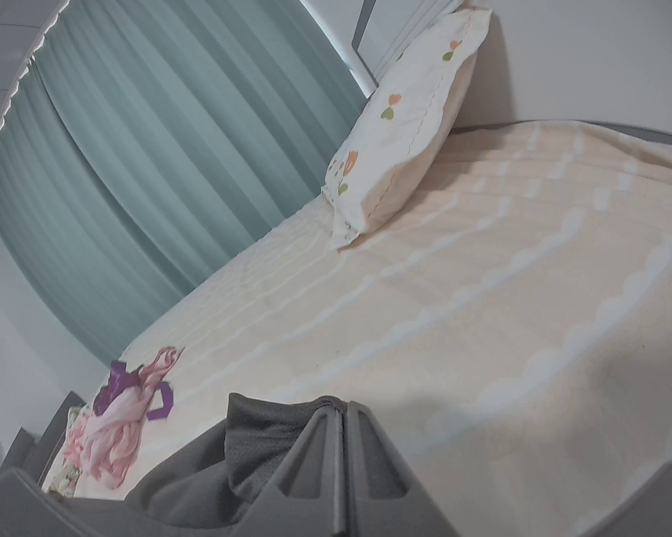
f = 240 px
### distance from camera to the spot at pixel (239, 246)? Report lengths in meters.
1.379 meters.

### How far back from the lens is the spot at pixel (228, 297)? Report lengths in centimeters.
It's 53.9 centimeters away.

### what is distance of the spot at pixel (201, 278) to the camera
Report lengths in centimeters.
Around 143.8 centimeters.

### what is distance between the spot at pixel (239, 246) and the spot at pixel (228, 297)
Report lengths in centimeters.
It comes to 92.3 centimeters.

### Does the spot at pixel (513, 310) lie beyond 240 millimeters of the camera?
no

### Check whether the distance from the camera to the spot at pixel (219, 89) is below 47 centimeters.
no

